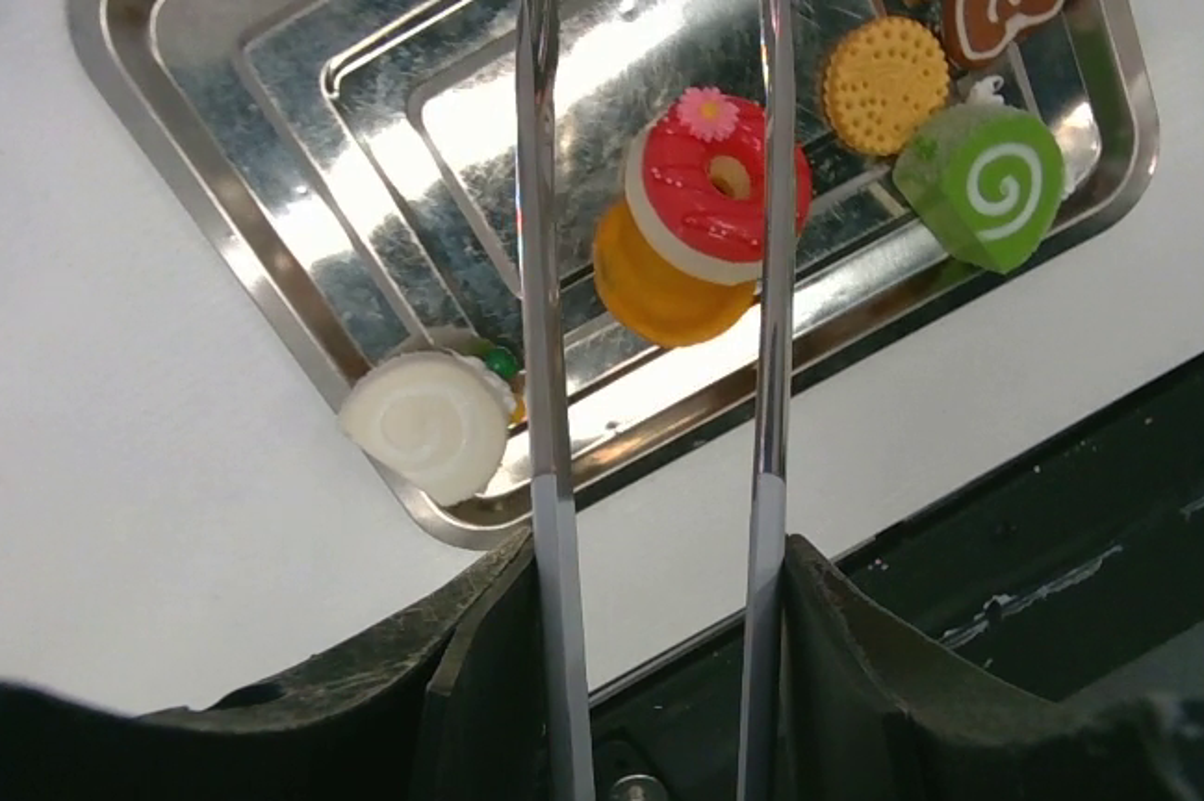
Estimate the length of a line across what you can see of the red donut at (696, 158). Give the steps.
Actual span ≈ 6.3 cm
Edges: (692, 274), (697, 89)
Span in the image = sqrt((697 - 692)^2 + (274 - 89)^2) = 185 px
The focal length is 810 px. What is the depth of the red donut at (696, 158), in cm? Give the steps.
Depth = focal length * actual span / span in the image = 810 * 6.3 / 185 = 27.6 cm
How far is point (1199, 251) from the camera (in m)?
0.355
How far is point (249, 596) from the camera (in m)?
0.354
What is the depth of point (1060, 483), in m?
0.386
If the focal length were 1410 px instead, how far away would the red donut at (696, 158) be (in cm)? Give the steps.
Depth = focal length * actual span / span in the image = 1410 * 6.3 / 185 = 48.0 cm
